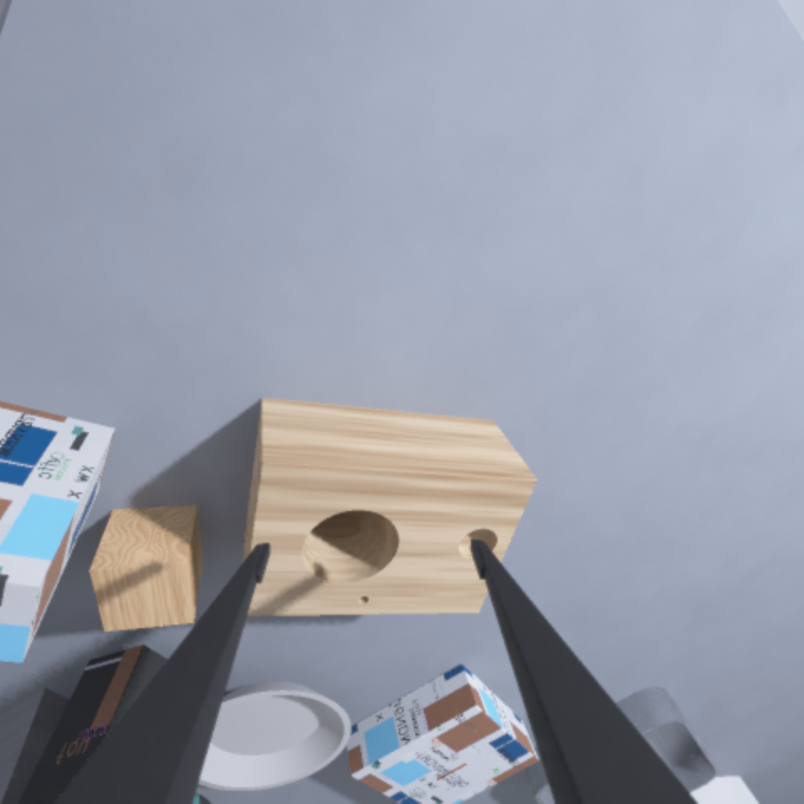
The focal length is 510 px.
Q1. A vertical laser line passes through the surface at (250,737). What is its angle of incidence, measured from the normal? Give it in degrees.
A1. 0 degrees

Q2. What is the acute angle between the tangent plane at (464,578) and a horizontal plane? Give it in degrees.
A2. 0 degrees

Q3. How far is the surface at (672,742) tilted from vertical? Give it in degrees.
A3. 90 degrees

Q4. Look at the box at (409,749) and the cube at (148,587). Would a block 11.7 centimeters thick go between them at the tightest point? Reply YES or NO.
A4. YES

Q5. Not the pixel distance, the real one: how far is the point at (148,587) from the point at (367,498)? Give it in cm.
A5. 10.9 centimeters

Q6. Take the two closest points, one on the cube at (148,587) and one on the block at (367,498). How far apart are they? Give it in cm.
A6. 2.3 centimeters

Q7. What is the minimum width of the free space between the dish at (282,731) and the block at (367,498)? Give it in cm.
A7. 10.8 centimeters

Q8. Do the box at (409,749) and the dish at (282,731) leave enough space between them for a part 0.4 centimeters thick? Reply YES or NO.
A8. YES

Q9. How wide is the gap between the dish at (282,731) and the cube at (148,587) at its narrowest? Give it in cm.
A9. 9.8 centimeters

